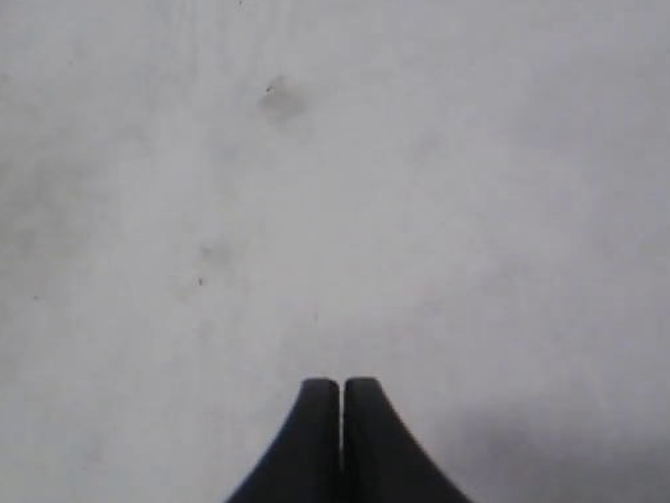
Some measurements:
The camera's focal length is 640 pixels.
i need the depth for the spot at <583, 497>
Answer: That's 14.9 cm.
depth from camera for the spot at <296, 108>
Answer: Maybe 23.1 cm.
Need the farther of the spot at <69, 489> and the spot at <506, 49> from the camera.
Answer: It would be the spot at <506, 49>.
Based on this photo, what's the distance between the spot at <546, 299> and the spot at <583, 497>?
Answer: Roughly 5.0 cm.
